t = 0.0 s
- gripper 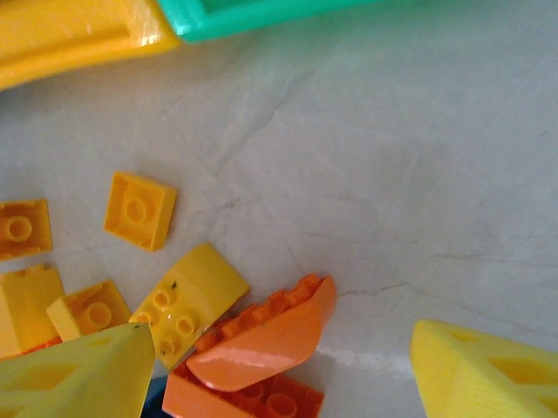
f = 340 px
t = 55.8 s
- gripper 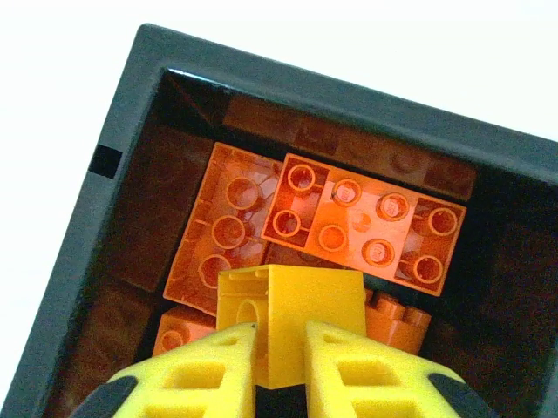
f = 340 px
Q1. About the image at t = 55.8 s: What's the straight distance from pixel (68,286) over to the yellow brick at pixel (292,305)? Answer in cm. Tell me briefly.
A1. About 5.5 centimetres, straight-line.

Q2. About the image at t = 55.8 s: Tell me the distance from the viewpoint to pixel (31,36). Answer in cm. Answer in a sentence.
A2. Its depth is about 17.1 centimetres.

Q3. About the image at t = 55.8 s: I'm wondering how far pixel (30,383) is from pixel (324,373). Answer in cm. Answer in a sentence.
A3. It's about 6.9 centimetres.

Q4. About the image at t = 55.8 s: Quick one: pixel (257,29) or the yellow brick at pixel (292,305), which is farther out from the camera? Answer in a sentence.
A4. The more distant is pixel (257,29).

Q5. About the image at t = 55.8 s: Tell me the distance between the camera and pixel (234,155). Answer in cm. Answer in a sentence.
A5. The depth is 13.2 centimetres.

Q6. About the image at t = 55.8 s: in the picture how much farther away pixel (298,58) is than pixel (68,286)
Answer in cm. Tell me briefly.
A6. 8.0 centimetres farther.

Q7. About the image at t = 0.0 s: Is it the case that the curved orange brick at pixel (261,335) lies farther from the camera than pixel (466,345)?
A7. yes

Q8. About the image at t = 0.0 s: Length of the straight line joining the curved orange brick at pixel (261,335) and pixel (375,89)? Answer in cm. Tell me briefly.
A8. Straight line: 10.5 centimetres.

